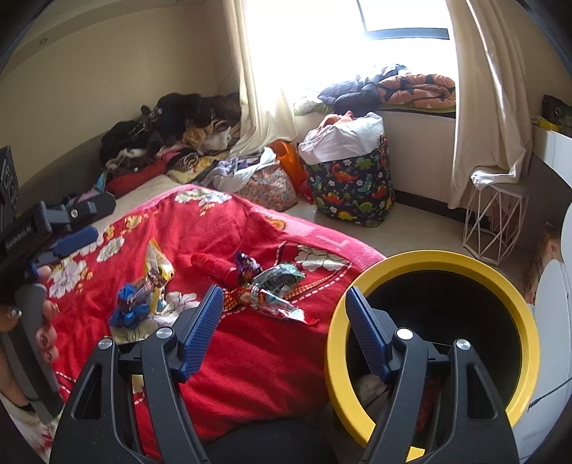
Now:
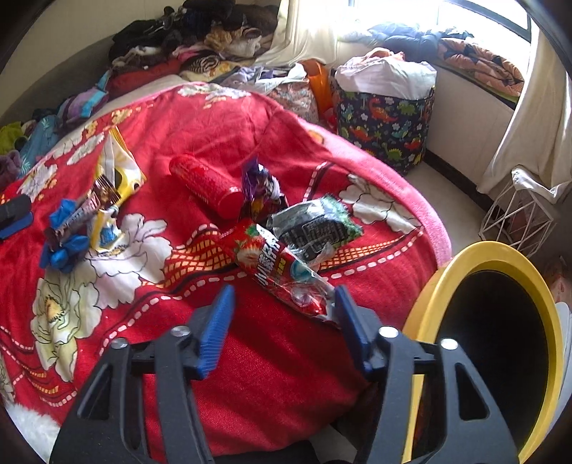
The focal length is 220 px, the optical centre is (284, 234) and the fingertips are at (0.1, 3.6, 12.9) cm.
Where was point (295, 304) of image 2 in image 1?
[271, 315]
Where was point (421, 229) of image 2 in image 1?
[350, 264]
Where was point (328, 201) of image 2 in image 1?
[283, 265]
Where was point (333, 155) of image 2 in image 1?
[289, 235]
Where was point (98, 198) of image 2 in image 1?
[151, 282]
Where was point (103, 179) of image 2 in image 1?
[152, 271]
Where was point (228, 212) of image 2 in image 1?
[232, 281]
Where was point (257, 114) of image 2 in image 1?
[239, 215]
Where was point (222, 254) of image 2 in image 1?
[232, 301]
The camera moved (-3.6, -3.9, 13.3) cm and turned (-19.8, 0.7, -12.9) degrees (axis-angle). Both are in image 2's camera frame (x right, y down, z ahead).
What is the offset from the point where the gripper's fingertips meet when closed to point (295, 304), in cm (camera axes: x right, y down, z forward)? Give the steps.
In image 1: (271, 315)
Lens distortion: small
Corrected for the turn = (271, 315) rotated by (19.8, -0.7, 12.9) degrees = (261, 231)
Parallax in y = 231 - 304 = -73 px
Pixels from centre = 231 - 234 = -3 px
Depth = (focal length * move down - pixels from centre * move ahead) / parallax = (220 * (-3.9) - (-3) * 13.3) / (-73) = (-858 - (-39.9)) / (-73) = -818.1 / (-73) = 11.2 cm
Right of the camera = (x - centre x) * depth / focal length = (295 - 284) * 11.2 / 220 = 0.6 cm
Down from the camera = (y - centre y) * depth / focal length = (304 - 234) * 11.2 / 220 = 3.6 cm
From the fingertips = (right, down, depth) - fingertips = (0.6, 3.6, 11.2) - (0.1, 3.6, 12.9) = (0.5, 0.0, -1.7) cm
Is that point where the fingertips would close? yes
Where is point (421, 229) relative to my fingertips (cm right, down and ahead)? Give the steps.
In image 1: (350, 264)
Lens distortion: too large to triangulate
Depth ≈ 17.4 cm
Right of the camera ≈ 12.6 cm
Down from the camera ≈ -0.5 cm
From the fingertips = (right, down, depth) - fingertips = (12.6, -0.5, 17.4) - (0.1, 3.6, 12.9) = (12.5, -4.1, 4.5) cm
Is that point where the fingertips would close? no
